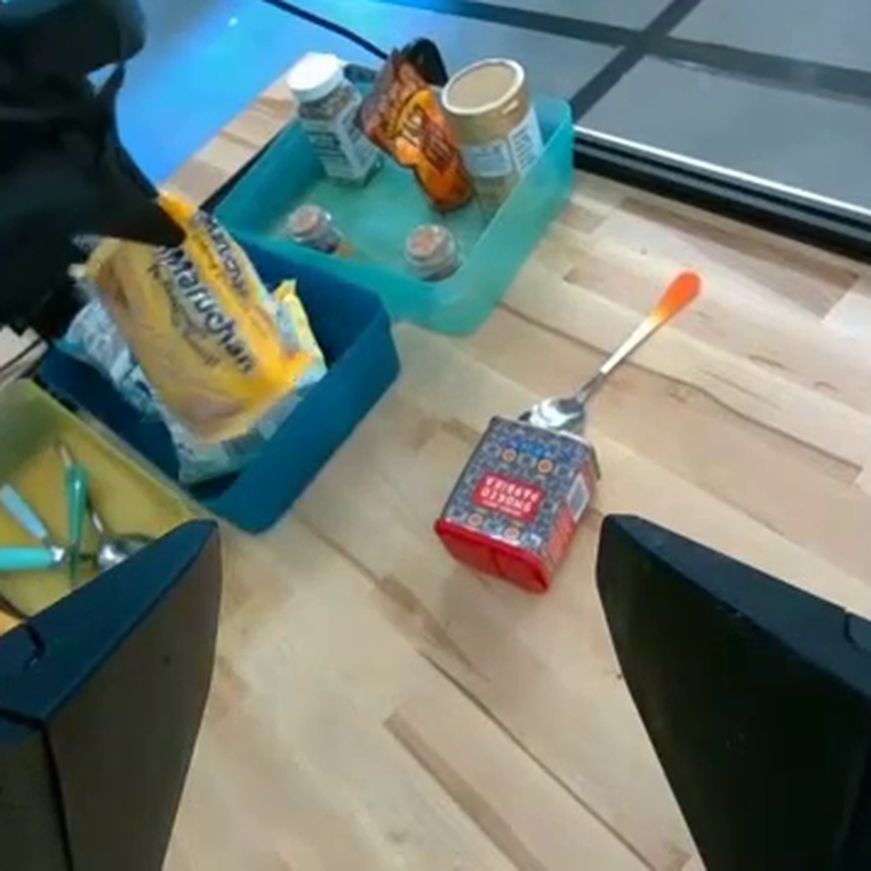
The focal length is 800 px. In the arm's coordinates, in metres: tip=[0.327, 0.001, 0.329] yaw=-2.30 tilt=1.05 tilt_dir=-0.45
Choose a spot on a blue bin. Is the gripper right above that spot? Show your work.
Blue bin: at (309, 407)
Where the gripper would land: (703, 865)
Error right in the picture ≈ -0.173 m
Error up in the picture ≈ 0.265 m
Picture right, in the arm's axes = (cos(yaw), sin(yaw)) = (cos(-2.30), sin(-2.30)) = (-0.666, -0.746)
Picture up, in the arm's axes = (-sin(yaw), cos(yaw)) = (0.746, -0.666)
Move = error right × picture right + error up × picture up = -0.173 × (-0.666, -0.746) + 0.265 × (0.746, -0.666) = (0.313, -0.047) m
New position = tip + move = (0.327, 0.001) + (0.313, -0.047) = (0.640, -0.046) m
Length of the move = √(0.313² + (-0.047)²) = 0.317 m
Lined up (within 0.02 m)? 0.317 ≥ 0.02, so no
